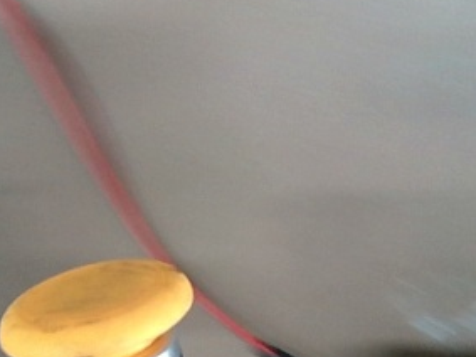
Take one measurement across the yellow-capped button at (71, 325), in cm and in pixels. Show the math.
True span ≈ 3.8 cm
Edge pixels: (4, 349), (190, 284)
Apparent span = √((190 − 4)² + (349 − 284)²) = 197 px
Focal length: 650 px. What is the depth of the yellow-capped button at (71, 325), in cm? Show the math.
Distance = focal length × true span ÷ apparent span = 650 × 3.8 ÷ 197 = 12.5 cm
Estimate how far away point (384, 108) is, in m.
0.239
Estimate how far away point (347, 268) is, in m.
0.258
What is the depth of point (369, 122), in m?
0.241
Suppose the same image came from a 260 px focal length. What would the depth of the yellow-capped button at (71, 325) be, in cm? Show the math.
Distance = focal length × true span ÷ apparent span = 260 × 3.8 ÷ 197 = 5.0 cm
